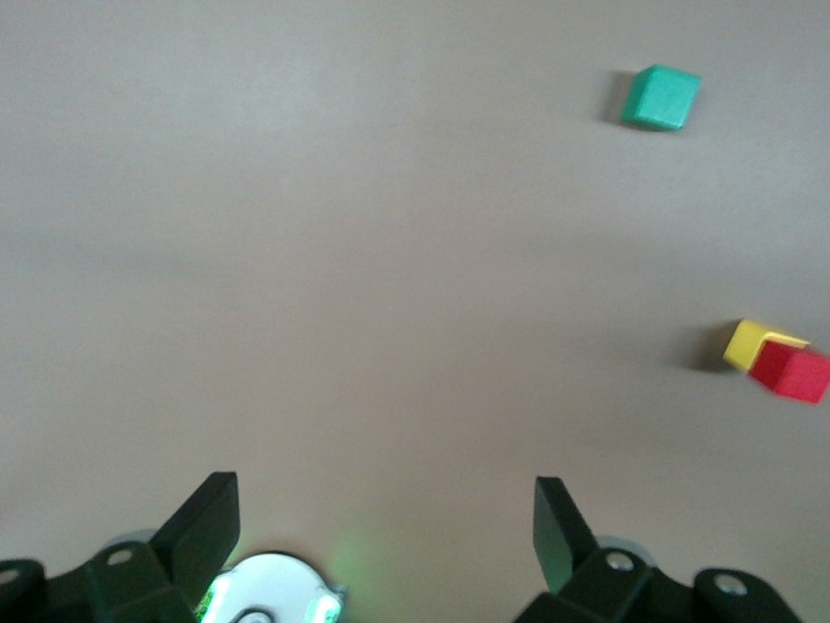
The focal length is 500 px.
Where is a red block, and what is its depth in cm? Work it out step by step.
Pixel: (794, 373)
Endpoints: (784, 396), (796, 348)
Apparent span = √((796 - 784)² + (396 - 348)²) = 49 px
Real span ≈ 5.1 cm
Depth = focal length · real span / apparent span = 500 · 5.1 / 49 = 52.0 cm
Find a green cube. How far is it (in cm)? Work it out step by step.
Pixel: (662, 97)
Endpoints: (632, 89), (689, 108)
Apparent span = √((689 - 632)² + (108 - 89)²) = 60 px
Real span ≈ 6.0 cm
Depth = focal length · real span / apparent span = 500 · 6.0 / 60 = 50.0 cm
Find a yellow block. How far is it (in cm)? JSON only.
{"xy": [747, 340], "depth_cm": 57.6}
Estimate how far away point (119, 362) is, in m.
0.657
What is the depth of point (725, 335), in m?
0.604
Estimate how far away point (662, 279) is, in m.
0.588
